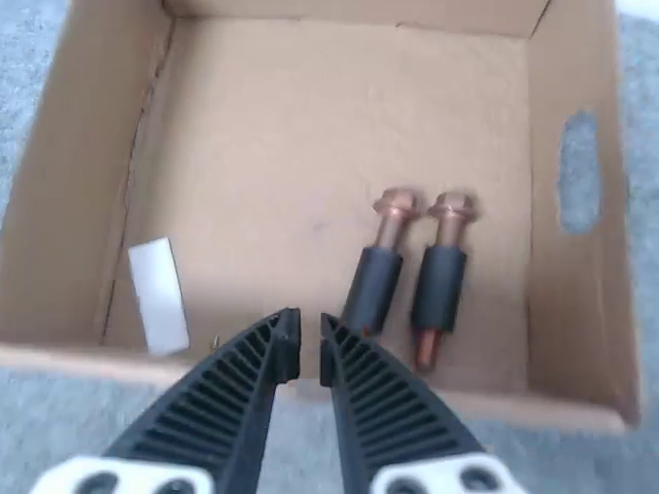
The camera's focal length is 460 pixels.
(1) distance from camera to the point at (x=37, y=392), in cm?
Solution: 19.9 centimetres
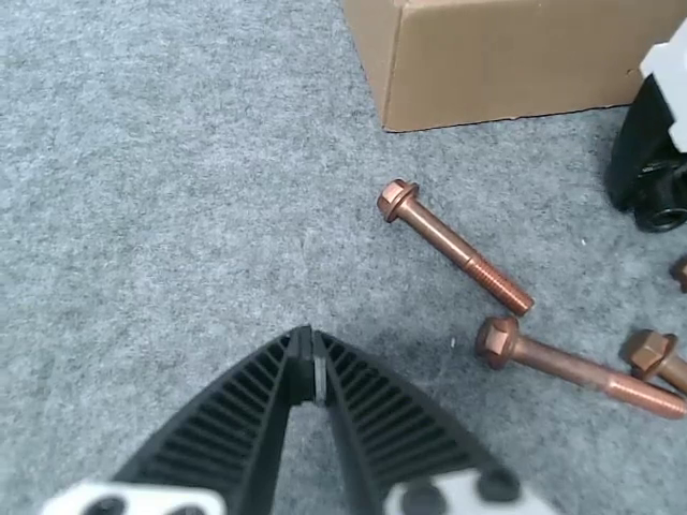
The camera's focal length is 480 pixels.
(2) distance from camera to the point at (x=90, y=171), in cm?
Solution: 22.0 centimetres
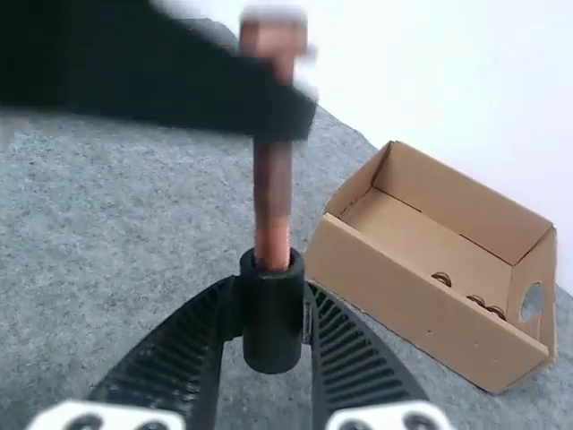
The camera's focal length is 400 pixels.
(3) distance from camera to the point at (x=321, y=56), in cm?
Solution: 59.2 centimetres
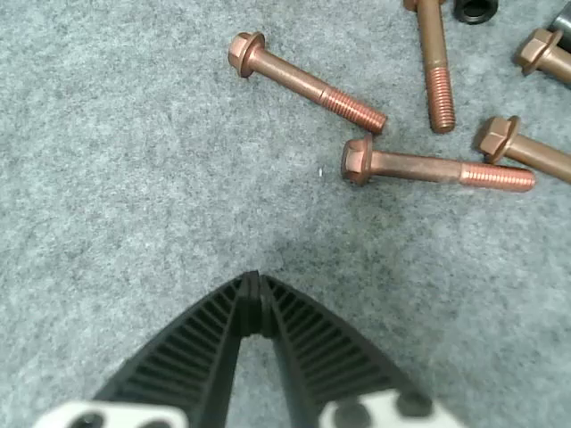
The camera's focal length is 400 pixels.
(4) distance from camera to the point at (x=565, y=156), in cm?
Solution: 15.8 centimetres
